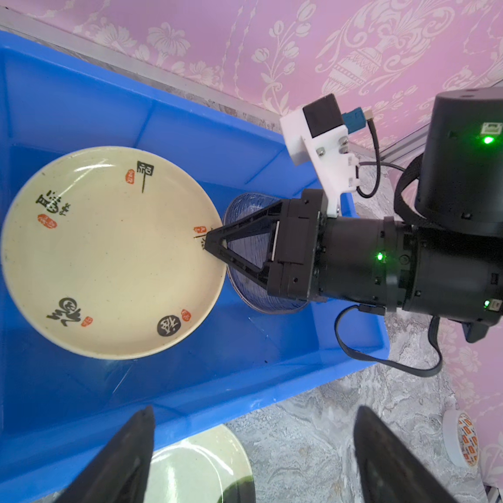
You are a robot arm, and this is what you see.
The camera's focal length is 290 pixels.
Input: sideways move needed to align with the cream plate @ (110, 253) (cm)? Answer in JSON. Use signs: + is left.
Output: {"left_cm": 11.1}
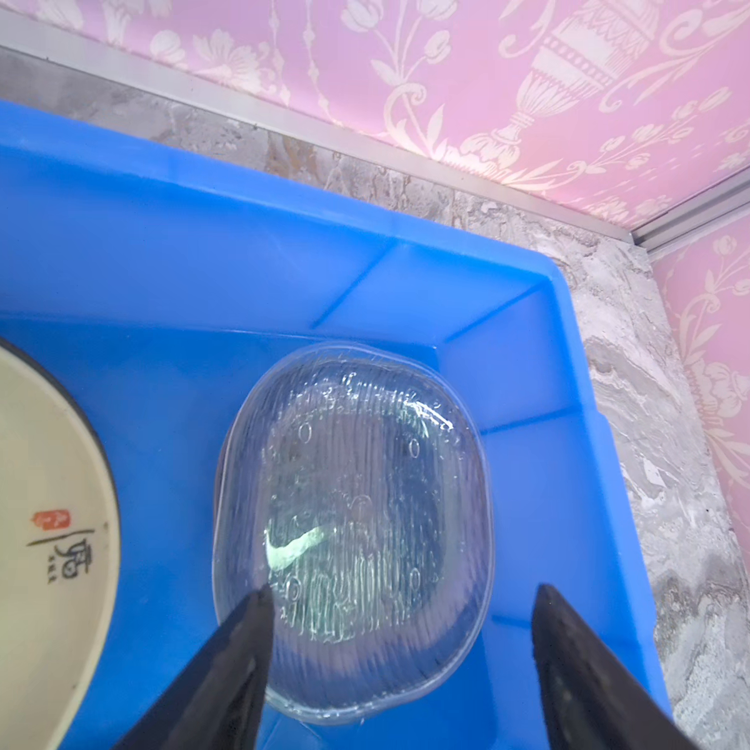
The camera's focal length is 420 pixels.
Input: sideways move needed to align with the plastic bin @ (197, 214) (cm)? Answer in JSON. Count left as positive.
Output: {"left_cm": 6.2}
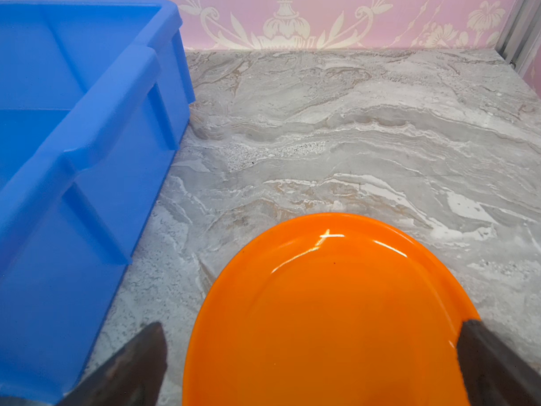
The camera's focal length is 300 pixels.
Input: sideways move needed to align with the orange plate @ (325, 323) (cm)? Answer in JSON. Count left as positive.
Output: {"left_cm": -1.0}
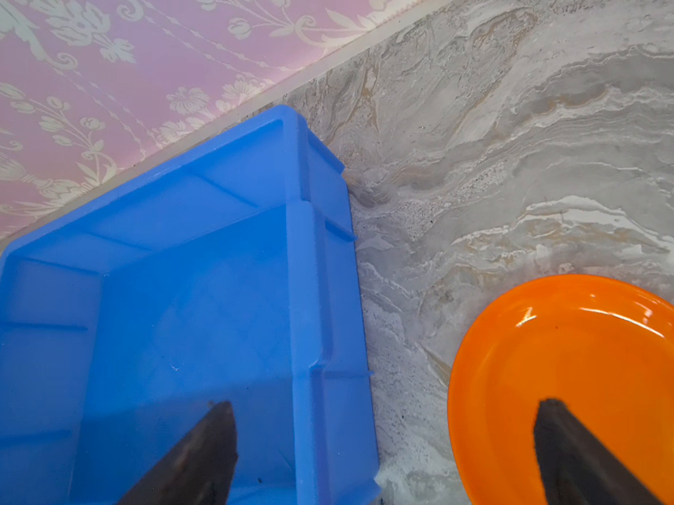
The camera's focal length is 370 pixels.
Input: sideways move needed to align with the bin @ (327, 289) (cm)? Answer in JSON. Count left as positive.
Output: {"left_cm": 2.9}
